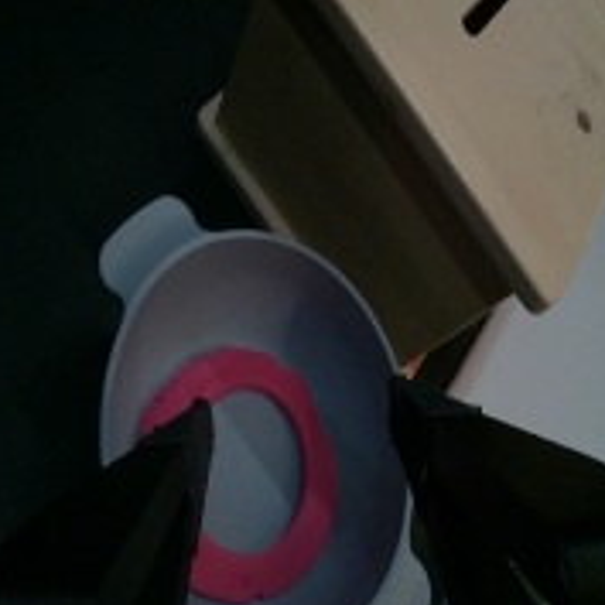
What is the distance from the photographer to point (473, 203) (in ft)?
0.639

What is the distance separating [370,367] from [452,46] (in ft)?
0.343

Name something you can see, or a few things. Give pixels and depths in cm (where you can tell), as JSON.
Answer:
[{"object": "blue-grey bowl", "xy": [223, 299], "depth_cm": 24.5}, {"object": "pink dough ring", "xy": [333, 476]}, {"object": "wooden box", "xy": [452, 93], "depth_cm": 20.1}]

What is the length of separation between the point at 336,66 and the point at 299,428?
12.1 cm

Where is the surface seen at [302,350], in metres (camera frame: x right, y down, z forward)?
(0.000, 0.017, 0.258)

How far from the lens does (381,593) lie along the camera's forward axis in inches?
7.84

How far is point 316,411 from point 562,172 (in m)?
0.131

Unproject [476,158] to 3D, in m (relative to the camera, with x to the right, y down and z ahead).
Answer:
(0.064, -0.039, 0.198)

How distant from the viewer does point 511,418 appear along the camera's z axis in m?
0.304

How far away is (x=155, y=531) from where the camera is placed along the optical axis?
9.0 centimetres

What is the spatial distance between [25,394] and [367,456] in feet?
0.486

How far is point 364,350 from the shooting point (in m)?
0.242

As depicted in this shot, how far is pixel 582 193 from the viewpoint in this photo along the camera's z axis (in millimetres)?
216

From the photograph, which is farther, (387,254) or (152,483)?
(387,254)

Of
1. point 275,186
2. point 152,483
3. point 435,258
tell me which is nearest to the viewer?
point 152,483

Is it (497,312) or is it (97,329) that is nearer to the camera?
(97,329)

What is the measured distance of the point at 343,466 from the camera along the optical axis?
9.81 inches

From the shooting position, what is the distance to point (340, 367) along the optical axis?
25.2 centimetres
